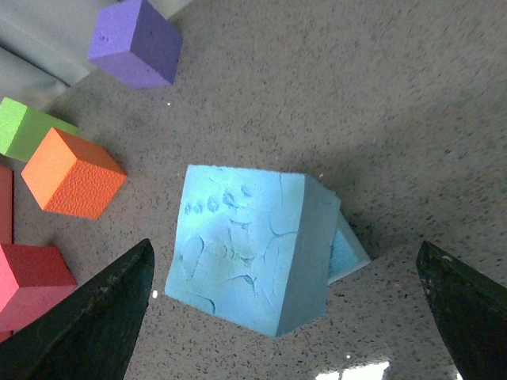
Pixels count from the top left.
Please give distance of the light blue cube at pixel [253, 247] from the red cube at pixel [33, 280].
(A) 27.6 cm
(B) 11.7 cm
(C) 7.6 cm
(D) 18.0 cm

A

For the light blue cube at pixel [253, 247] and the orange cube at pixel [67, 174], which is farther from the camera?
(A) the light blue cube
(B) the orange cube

B

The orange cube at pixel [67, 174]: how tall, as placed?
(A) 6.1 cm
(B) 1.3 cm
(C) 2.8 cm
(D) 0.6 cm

A

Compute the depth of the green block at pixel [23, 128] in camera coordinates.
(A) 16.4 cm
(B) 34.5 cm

B

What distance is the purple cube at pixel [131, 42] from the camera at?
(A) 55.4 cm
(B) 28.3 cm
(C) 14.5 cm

B

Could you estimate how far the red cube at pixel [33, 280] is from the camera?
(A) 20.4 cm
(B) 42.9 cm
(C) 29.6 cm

C

